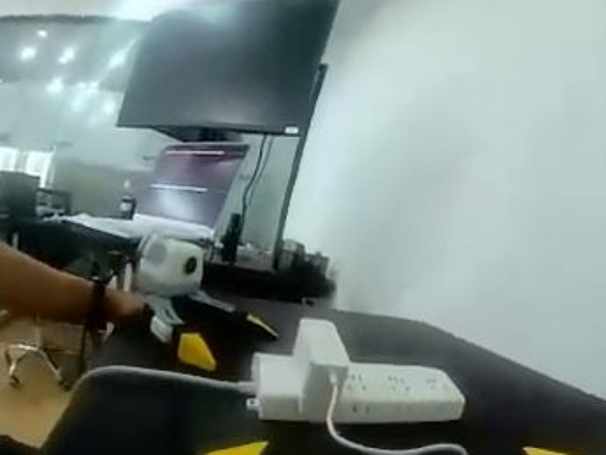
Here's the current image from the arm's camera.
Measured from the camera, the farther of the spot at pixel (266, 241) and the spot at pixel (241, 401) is the spot at pixel (266, 241).
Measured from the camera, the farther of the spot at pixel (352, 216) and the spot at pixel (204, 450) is the spot at pixel (352, 216).
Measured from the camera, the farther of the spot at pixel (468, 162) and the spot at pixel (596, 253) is the spot at pixel (468, 162).
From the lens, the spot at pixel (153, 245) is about 0.426 m away.
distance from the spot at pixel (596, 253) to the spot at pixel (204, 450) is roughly 0.636 m
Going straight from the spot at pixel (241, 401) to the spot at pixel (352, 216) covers 1.338 m.
